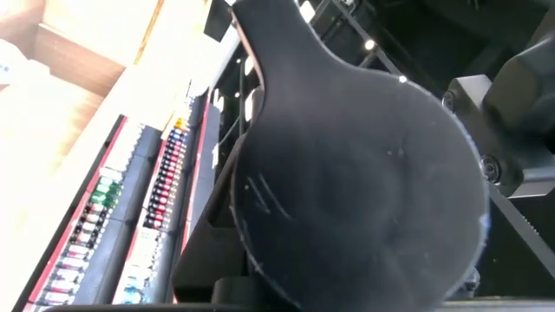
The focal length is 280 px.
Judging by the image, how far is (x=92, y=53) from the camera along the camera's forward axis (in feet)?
2.665

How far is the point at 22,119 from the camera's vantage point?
0.672m

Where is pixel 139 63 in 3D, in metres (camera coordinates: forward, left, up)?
(0.866, 0.421, 0.281)

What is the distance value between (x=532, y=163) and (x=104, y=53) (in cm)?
97.9

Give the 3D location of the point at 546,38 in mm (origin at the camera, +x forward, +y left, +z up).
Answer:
(170, -164, 70)

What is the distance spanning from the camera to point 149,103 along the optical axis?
0.964 meters

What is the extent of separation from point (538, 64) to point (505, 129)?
4.3cm

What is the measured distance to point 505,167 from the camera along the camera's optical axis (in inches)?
7.13

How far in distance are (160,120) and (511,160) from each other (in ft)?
3.341

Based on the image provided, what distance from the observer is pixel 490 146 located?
192 millimetres

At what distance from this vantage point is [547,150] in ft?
0.580

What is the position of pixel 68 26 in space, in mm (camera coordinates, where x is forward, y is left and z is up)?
(765, 565, 351)

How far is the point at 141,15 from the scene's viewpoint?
787 millimetres

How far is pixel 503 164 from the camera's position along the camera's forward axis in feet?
0.598

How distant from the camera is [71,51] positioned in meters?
0.798

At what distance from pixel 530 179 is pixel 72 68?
1039 mm
